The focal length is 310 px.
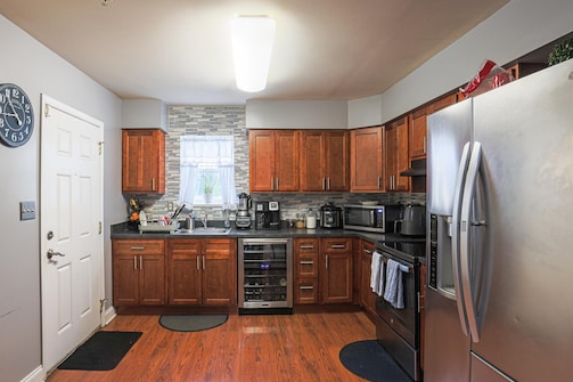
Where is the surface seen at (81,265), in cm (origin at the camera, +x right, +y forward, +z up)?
(-190, 274, -69)

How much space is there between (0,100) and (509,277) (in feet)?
9.11

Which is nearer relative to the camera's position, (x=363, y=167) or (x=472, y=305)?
(x=472, y=305)

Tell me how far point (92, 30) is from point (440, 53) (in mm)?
2633

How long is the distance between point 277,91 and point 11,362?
326 cm

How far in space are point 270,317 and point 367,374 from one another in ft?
4.32

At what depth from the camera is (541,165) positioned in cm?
106

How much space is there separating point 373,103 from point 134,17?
2.77 metres

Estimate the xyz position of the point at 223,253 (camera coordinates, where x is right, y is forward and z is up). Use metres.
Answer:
(-0.72, 3.47, -0.71)

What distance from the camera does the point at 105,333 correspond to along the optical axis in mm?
2948

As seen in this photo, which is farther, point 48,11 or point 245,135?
point 245,135

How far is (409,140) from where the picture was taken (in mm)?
3234

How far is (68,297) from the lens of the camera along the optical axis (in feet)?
8.32

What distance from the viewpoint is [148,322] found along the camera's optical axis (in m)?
3.24

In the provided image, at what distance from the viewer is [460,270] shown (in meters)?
1.27

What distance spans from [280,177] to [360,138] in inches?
43.4

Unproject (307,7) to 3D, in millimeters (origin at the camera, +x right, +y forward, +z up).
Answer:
(119, 1900, 1119)

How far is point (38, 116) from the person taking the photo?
2.18 m

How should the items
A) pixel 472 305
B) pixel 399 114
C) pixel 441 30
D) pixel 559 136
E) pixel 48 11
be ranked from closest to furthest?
1. pixel 559 136
2. pixel 472 305
3. pixel 48 11
4. pixel 441 30
5. pixel 399 114

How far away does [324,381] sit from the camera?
2.28m

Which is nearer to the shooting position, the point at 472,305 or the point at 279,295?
the point at 472,305

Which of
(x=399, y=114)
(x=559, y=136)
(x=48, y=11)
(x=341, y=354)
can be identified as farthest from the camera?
(x=399, y=114)

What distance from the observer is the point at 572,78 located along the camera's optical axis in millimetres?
976
